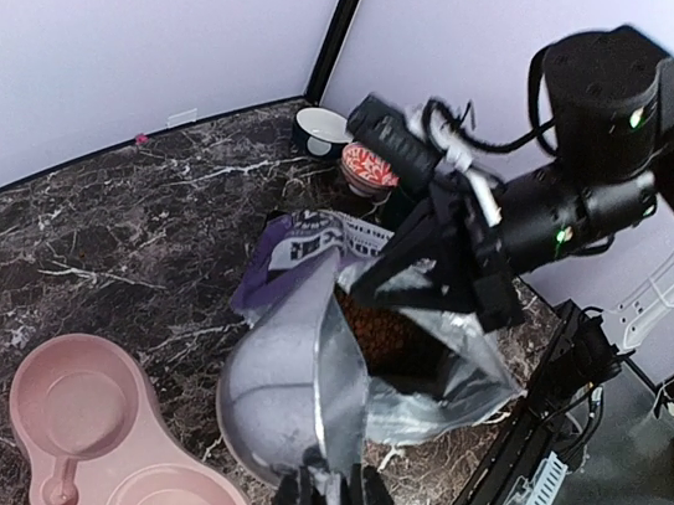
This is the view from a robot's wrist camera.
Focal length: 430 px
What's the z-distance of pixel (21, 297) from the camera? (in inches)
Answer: 16.0 inches.
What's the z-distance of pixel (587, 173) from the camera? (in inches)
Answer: 7.7 inches.
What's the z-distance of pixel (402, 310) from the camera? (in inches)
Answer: 12.1 inches.
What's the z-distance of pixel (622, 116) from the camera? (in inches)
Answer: 5.9 inches.
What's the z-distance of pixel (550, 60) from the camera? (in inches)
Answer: 6.6 inches.
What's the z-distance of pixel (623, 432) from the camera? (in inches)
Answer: 22.7 inches.
